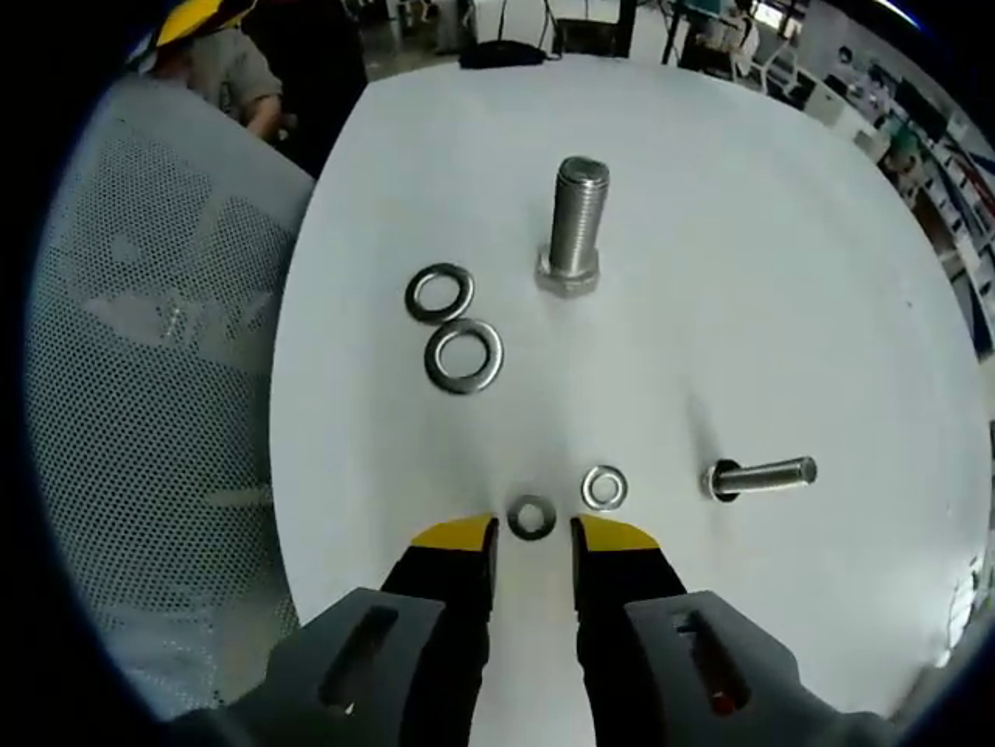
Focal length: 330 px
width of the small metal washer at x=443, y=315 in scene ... 3.6 cm
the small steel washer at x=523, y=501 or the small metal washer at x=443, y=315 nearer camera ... the small steel washer
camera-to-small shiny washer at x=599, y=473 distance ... 12.8 cm
